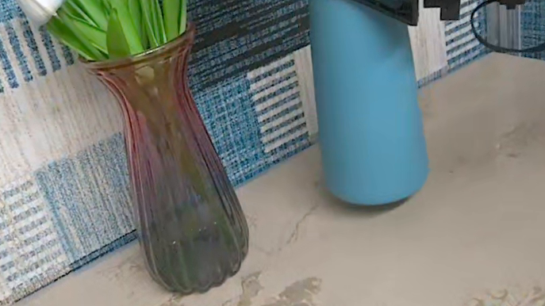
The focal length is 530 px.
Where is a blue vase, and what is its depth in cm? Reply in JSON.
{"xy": [372, 140], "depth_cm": 48.9}
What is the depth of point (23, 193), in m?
0.55
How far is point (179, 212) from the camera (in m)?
0.46
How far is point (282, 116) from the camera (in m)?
0.69
